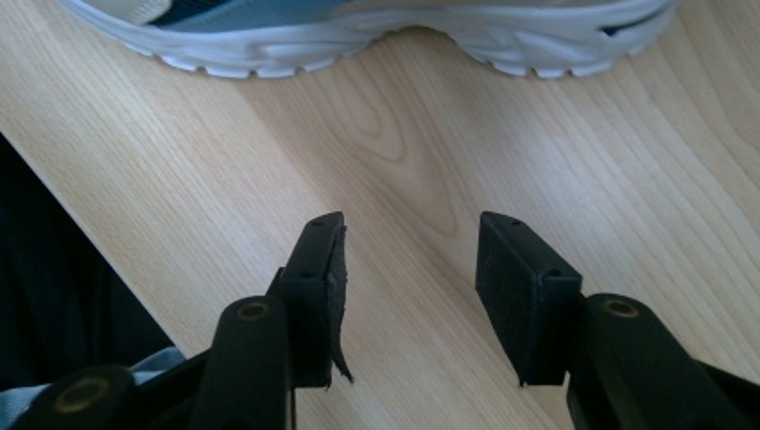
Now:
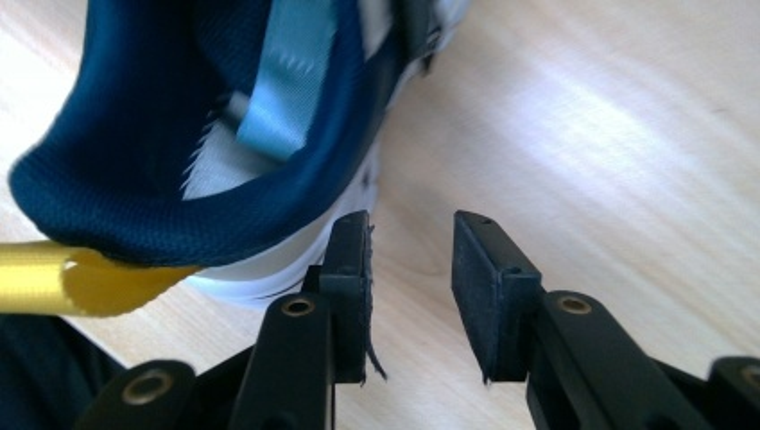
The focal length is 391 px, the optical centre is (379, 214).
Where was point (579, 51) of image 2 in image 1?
[706, 124]
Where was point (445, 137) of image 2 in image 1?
[552, 172]
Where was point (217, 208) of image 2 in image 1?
moved
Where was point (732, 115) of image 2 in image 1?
out of view
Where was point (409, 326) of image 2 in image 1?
[462, 351]
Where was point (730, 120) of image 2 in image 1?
out of view
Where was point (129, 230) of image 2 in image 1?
moved
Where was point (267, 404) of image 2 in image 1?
on the gripper
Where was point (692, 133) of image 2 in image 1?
out of view
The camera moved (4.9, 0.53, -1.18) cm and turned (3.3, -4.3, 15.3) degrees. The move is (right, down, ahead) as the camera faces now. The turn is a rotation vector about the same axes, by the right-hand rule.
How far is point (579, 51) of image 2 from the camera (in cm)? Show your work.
Same point in image 1: (706, 124)
Lens distortion: small
With the camera's turn undone = (706, 124) rotated by (-3.3, 4.3, -15.3) degrees = (717, 52)
Disparity in x = 717 - 579 = 138 px
Pixels from centre = 717 - 379 = 338 px
Depth = (focal length × move right - pixels from centre × move ahead) / disparity = (391 × 4.9 - 338 × (-1.18)) / 138 = (1915.9 - (-398.84)) / 138 = 2314.74 / 138 = 16.8 cm
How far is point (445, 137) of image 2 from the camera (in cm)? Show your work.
Same point in image 1: (552, 172)
Lens distortion: small
With the camera's turn undone = (552, 172) rotated by (-3.3, 4.3, -15.3) degrees = (571, 144)
Disparity in x = 571 - 445 = 126 px
Pixels from centre = 571 - 379 = 192 px
Depth = (focal length × move right - pixels from centre × move ahead) / disparity = (391 × 4.9 - 192 × (-1.18)) / 126 = (1915.9 - (-226.56)) / 126 = 2142.46 / 126 = 17.0 cm
